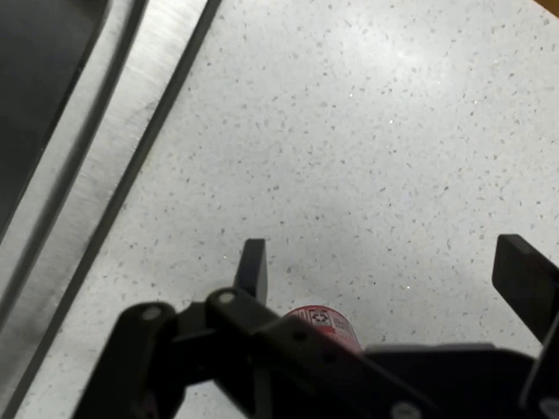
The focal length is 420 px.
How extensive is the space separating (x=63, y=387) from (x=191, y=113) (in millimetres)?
192

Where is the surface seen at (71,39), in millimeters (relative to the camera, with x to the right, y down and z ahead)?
(-112, -92, 235)

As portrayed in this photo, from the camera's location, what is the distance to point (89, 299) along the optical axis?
0.264 m

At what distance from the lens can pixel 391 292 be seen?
0.892ft

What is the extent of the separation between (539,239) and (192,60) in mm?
241

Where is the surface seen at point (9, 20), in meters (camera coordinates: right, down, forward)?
(-0.143, -0.101, 0.233)

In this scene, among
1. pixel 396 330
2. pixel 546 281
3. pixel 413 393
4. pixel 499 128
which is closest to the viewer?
pixel 413 393

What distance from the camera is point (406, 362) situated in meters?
0.088

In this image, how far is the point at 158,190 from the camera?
0.251m

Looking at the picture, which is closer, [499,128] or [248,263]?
[248,263]

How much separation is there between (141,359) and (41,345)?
21.7cm

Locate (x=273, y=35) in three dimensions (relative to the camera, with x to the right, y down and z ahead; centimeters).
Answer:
(-0.3, -9.6, 23.3)

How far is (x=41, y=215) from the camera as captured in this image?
0.252 metres

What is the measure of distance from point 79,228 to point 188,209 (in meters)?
0.062

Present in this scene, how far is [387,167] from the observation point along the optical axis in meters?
0.253

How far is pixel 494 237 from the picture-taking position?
266 millimetres

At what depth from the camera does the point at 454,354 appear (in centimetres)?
9.0

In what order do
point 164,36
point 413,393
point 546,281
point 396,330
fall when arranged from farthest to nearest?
point 396,330 > point 164,36 > point 546,281 > point 413,393

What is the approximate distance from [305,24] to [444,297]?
0.190 metres

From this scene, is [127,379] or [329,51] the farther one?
[329,51]

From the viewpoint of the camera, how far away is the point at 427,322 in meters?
0.278

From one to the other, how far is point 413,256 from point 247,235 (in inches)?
4.17

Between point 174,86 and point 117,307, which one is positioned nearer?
point 174,86
